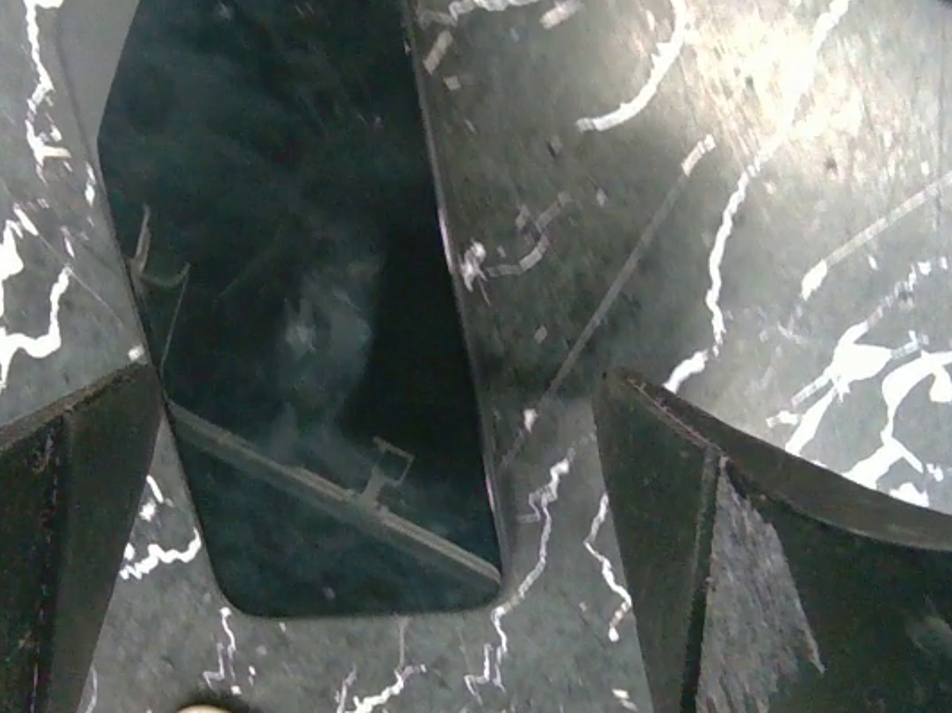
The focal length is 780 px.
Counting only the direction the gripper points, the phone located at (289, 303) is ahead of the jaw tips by 2.0 centimeters.
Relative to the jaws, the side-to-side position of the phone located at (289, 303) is 1.8 centimeters to the left.
